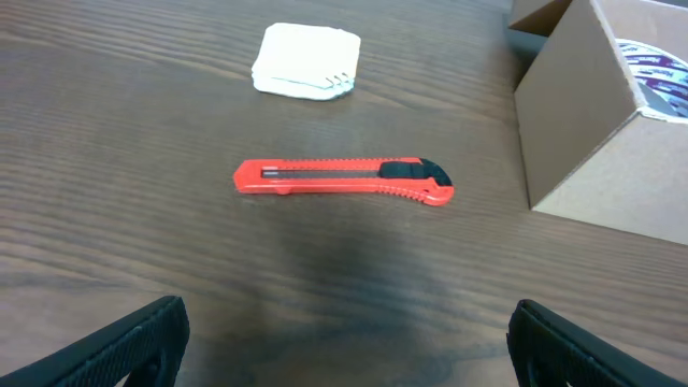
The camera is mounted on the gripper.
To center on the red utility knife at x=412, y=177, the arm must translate right.
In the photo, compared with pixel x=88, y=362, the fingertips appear higher.
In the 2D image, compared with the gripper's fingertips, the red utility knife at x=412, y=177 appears higher.
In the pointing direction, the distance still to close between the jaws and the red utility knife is 15 cm.
